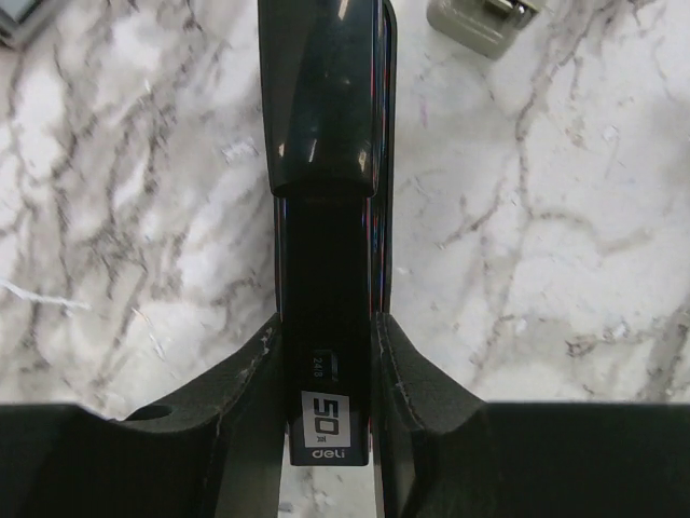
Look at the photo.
How far apart are the spot at (637, 276) and the spot at (19, 229) in real space, point to point?
Answer:
22.8 cm
From this vantage point, how far off is the spot at (637, 276)?
Answer:
18.8 cm
Depth estimate for the spot at (440, 317), please.
Answer:
17.6 cm
What's the distance between the spot at (440, 317) and the spot at (632, 246)?
Answer:
8.6 cm
How far does the camera sit from the spot at (632, 246)?
Answer:
18.6 cm
